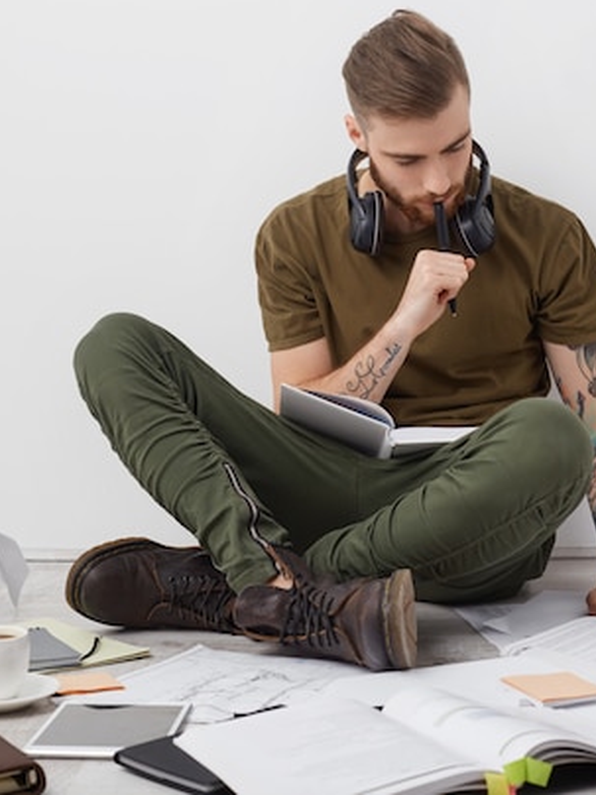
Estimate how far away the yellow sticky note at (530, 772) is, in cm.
133.6
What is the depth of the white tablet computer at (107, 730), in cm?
158.4
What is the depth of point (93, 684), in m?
1.789
